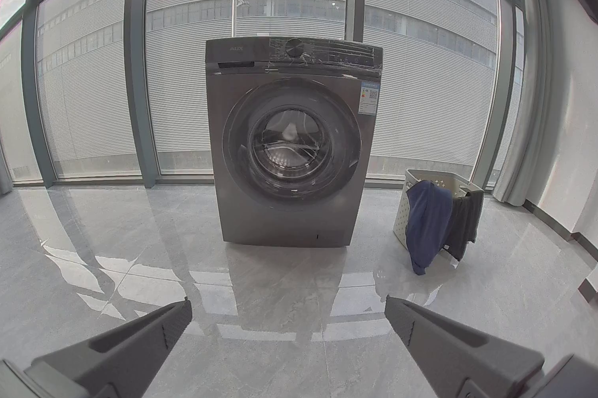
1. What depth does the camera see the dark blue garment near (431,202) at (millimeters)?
724 millimeters.
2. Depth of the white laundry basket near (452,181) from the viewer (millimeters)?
961 millimeters.
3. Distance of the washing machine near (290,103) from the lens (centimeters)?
65.2 centimeters.
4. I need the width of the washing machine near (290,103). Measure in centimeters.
58.7 centimeters.
